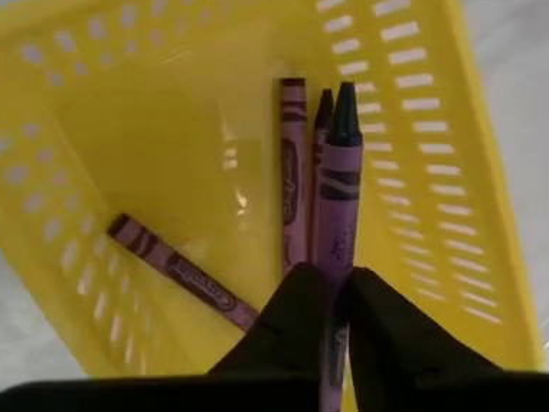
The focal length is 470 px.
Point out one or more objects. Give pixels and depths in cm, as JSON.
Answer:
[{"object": "purple crayon", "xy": [339, 179], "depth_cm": 9.6}]

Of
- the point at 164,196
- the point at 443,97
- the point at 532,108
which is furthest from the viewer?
the point at 532,108

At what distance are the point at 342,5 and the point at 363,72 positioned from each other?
2.3cm

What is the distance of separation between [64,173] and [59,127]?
0.61 inches

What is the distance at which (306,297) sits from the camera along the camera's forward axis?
0.086 metres

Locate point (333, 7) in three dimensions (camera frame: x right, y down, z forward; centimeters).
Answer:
(1.9, -6.4, 15.2)

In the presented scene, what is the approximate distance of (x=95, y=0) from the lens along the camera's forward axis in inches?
3.56

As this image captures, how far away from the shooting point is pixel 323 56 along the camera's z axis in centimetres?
16.4

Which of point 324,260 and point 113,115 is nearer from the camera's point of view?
point 324,260

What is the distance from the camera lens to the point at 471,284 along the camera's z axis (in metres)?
0.162

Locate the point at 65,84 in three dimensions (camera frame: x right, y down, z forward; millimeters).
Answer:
(-60, -35, 136)

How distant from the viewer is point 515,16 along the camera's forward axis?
0.201 metres

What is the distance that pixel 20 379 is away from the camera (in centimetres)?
15.1

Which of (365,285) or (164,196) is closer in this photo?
(365,285)

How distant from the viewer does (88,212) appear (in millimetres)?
140

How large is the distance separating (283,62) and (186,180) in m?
0.053

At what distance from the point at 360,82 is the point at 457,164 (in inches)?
1.73

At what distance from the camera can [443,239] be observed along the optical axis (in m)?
0.164
